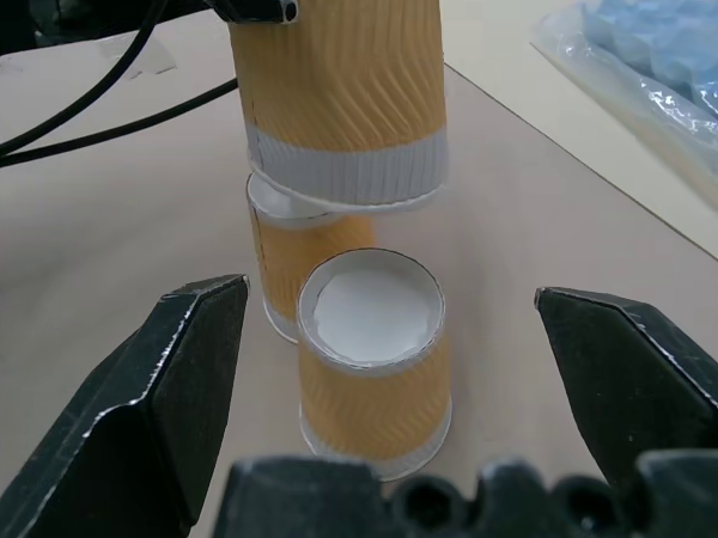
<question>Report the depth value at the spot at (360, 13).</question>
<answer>roughly 11.8 centimeters</answer>
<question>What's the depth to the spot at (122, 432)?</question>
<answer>roughly 5.7 centimeters</answer>
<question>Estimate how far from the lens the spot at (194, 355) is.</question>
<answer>roughly 6.9 centimeters</answer>
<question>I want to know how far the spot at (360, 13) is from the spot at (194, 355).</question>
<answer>roughly 9.5 centimeters</answer>
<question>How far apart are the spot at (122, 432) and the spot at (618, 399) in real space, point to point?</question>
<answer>roughly 7.2 centimeters</answer>
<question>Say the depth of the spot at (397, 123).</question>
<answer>roughly 13.7 centimeters</answer>
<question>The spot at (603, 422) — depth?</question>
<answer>roughly 7.8 centimeters</answer>
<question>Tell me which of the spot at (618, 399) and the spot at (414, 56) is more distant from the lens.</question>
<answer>the spot at (414, 56)</answer>
